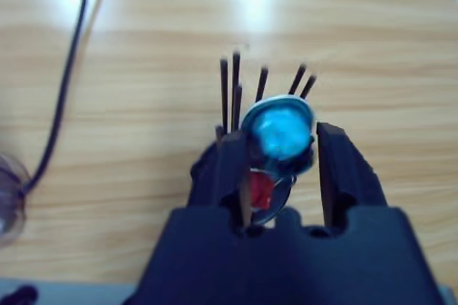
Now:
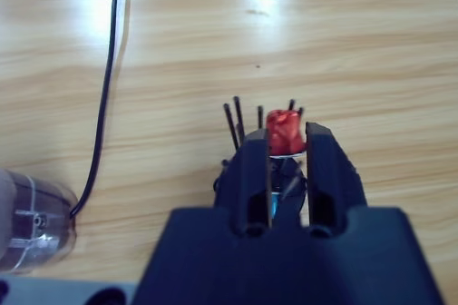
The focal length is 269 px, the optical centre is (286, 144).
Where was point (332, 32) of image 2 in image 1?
[328, 19]
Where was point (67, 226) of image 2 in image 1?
[14, 207]
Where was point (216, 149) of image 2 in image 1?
[194, 132]
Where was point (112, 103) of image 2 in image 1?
[78, 70]
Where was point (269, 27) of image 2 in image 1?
[262, 6]
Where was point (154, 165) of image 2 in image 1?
[122, 144]
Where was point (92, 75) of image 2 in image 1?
[56, 37]
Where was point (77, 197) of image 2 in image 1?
[29, 173]
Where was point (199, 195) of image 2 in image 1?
[173, 181]
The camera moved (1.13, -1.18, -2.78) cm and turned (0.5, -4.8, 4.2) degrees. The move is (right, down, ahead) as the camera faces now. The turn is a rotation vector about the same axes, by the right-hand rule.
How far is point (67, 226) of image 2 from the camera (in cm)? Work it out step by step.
In image 1: (14, 207)
Lens distortion: too large to triangulate
Estimated depth: about 29.2 cm
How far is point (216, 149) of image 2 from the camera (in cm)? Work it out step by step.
In image 1: (194, 132)
Lens distortion: small
Without the rotation = (194, 132) rotated by (-0.5, 4.8, -4.2) degrees = (218, 140)
Shift in y = 140 - 149 = -9 px, too small to triangulate
Estimated depth: about 35.6 cm
